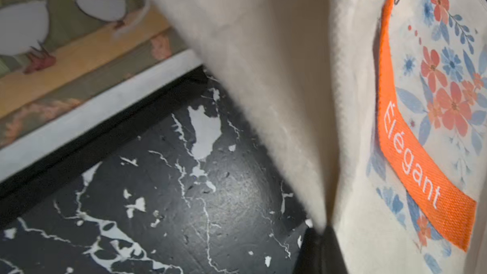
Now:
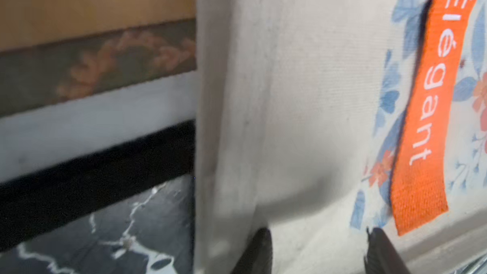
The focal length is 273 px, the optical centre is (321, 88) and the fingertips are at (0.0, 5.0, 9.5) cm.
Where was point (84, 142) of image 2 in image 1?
[17, 163]
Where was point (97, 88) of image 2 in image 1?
[17, 137]
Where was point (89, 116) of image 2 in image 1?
[16, 151]
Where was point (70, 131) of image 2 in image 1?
[9, 159]
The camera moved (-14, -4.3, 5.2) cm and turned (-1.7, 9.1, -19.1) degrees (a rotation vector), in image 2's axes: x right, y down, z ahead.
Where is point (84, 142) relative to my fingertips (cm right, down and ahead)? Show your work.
Same point in image 1: (17, 163)
Lens distortion: small
Corrected for the turn = (17, 163) rotated by (1.7, -9.1, 19.1) degrees = (-110, 35)
Parallax in x = -110 − 84 = -194 px
Pixels from centre = -110 − 321 = -431 px
Depth = (focal length × move right − pixels from centre × move ahead) / parallax = (273 × (-14) − (-431) × 5.2) / (-194) = (-3822 − (-2241.2)) / (-194) = -1580.8 / (-194) = 8.1 cm
Right of the camera = (x − centre x) × depth / focal length = (84 − 321) × 8.1 / 273 = -7.0 cm
Down from the camera = (y − centre y) × depth / focal length = (142 − 88) × 8.1 / 273 = 1.6 cm
Offset = (right, down, depth) − fingertips = (-7.0, 1.6, 8.1) − (0.0, 5.0, 9.5) = (-7.0, -3.4, -1.4) cm
Between the fingers? no
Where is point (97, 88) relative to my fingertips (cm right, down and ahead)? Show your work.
Same point in image 1: (17, 137)
Lens distortion: small
Corrected for the turn = (17, 137) rotated by (1.7, -9.1, 19.1) degrees = (-100, 5)
Parallax in x = -100 − 97 = -197 px
Pixels from centre = -100 − 321 = -421 px
Depth = (focal length × move right − pixels from centre × move ahead) / parallax = (273 × (-14) − (-421) × 5.2) / (-197) = (-3822 − (-2189.2)) / (-197) = -1632.8 / (-197) = 8.3 cm
Right of the camera = (x − centre x) × depth / focal length = (97 − 321) × 8.3 / 273 = -6.8 cm
Down from the camera = (y − centre y) × depth / focal length = (88 − 88) × 8.3 / 273 = 0.0 cm
Offset = (right, down, depth) − fingertips = (-6.8, 0.0, 8.3) − (0.0, 5.0, 9.5) = (-6.8, -5.0, -1.2) cm
Between the fingers? no
